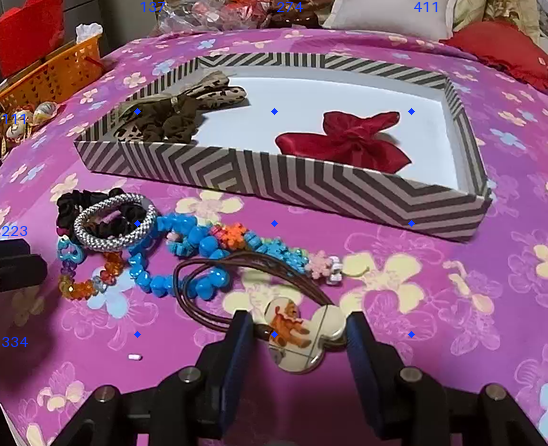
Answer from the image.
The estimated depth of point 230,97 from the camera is 0.28 metres.
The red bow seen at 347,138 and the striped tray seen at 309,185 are 0.05 metres apart.
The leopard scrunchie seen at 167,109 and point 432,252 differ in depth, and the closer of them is point 432,252.
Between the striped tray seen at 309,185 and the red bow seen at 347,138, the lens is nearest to the striped tray.
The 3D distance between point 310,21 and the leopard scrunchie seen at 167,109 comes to 0.81 metres.
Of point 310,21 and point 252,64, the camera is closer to point 252,64.
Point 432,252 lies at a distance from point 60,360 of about 0.22 metres.
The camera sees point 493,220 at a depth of 0.15 metres.
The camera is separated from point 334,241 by 0.16 metres.
